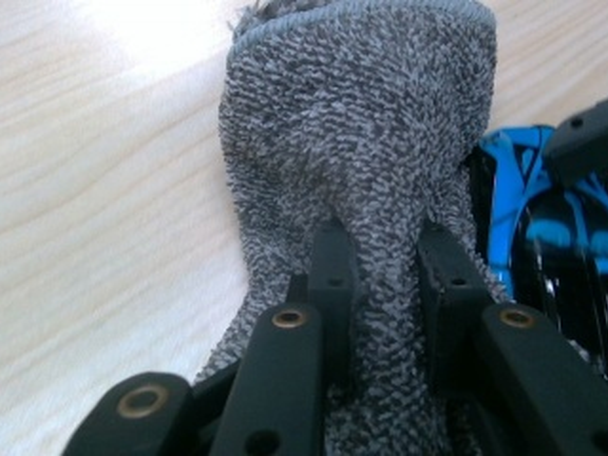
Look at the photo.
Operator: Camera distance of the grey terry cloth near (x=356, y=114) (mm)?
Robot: 90 mm
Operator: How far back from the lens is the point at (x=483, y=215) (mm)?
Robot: 104 mm
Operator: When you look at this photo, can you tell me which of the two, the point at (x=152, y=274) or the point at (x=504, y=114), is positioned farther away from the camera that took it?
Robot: The point at (x=504, y=114)
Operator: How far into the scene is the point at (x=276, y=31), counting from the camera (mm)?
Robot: 96 mm
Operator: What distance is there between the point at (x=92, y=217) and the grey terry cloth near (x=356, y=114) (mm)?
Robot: 89 mm
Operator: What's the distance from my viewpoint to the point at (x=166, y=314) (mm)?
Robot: 121 mm
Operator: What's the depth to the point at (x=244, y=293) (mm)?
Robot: 119 mm
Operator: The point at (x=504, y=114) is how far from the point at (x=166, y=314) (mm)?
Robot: 147 mm
